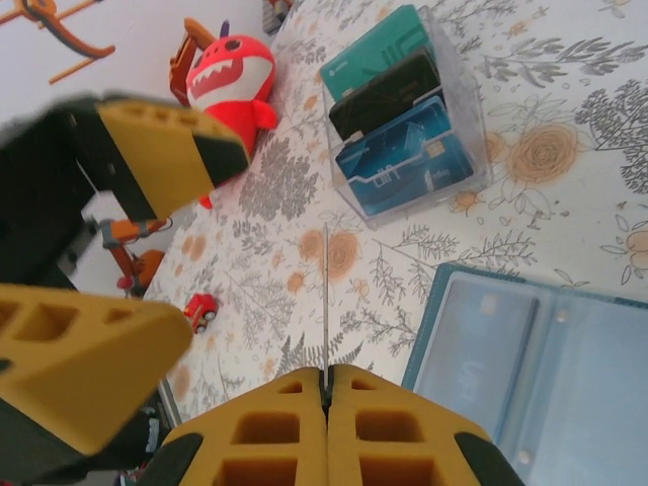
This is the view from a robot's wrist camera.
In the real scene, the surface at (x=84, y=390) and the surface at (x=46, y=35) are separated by 62.8 cm, point to point.
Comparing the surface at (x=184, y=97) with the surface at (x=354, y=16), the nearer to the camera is the surface at (x=354, y=16).
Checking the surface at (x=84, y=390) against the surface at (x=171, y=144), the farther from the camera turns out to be the surface at (x=171, y=144).
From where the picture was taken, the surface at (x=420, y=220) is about 29.7 cm away.
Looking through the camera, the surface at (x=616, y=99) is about 22.5 cm away.
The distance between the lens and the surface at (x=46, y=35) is 53.3 cm.
